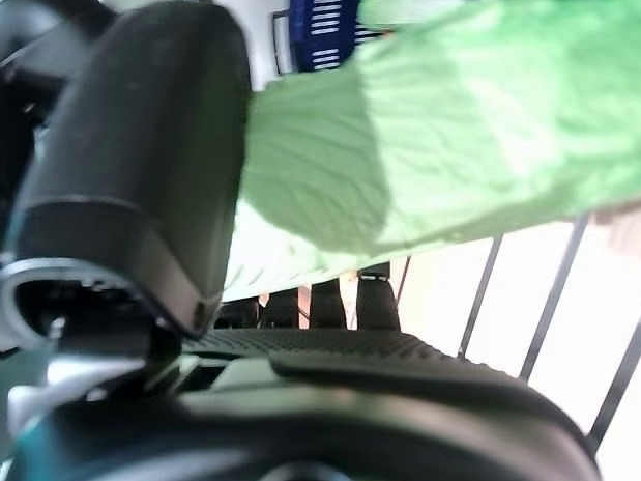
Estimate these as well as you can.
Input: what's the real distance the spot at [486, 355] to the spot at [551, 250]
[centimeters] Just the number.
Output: 14.6
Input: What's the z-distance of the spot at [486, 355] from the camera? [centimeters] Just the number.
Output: 40.3
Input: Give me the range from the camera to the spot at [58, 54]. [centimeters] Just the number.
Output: 13.9
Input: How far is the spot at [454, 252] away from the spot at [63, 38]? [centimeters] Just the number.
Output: 44.2
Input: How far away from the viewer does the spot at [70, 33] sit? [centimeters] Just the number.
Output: 13.9
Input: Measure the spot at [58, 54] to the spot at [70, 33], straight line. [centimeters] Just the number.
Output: 1.1
